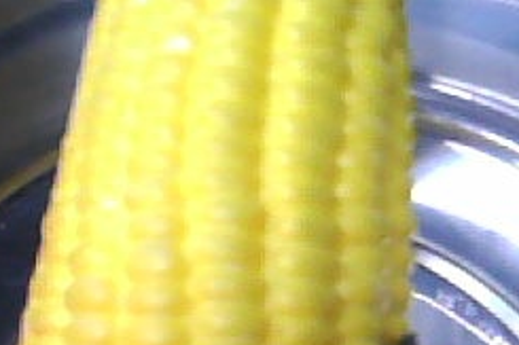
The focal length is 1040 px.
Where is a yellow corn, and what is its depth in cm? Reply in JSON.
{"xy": [223, 267], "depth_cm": 10.0}
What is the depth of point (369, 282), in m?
0.106
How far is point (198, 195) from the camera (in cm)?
10.3
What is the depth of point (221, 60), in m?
0.108
